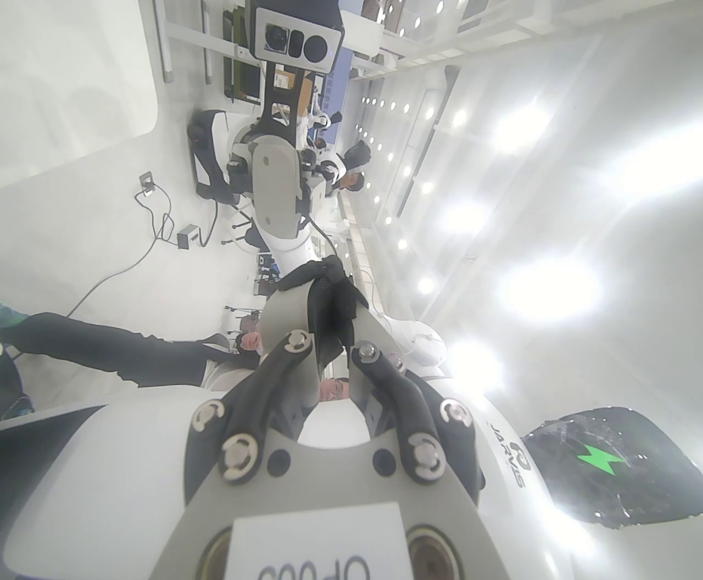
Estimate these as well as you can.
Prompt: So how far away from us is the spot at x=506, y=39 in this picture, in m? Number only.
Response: 4.083

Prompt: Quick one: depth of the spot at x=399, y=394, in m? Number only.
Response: 0.077

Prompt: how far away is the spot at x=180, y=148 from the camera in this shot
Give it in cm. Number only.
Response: 175.1

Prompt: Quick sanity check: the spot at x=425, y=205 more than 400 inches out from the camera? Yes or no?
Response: No.

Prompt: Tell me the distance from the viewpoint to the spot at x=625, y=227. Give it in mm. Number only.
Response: 2874

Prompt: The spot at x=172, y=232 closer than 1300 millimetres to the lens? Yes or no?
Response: No.

